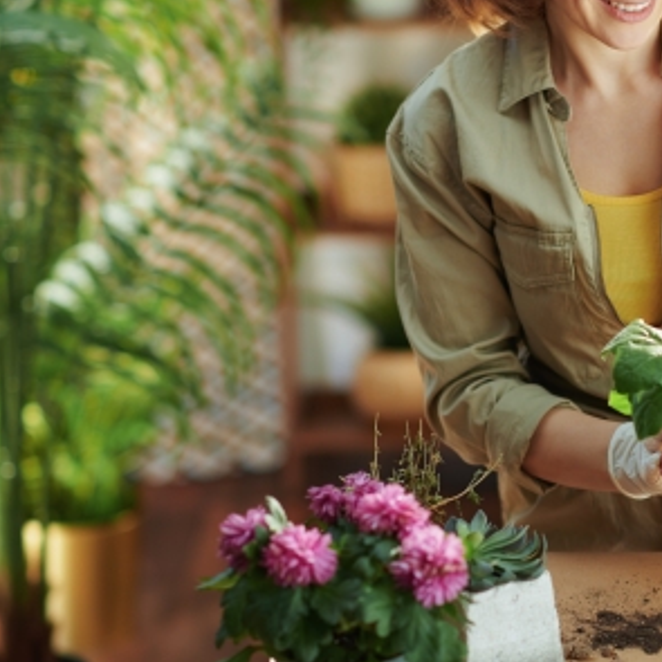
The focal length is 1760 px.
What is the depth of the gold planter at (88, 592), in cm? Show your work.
Opposite edges: (81, 524), (81, 653)
Real span ≈ 24.9 cm
Span in pixels = 653 − 524 = 129 px
Depth = focal length × real span / span in pixels = 1760 × 24.9 / 129 = 339.7 cm
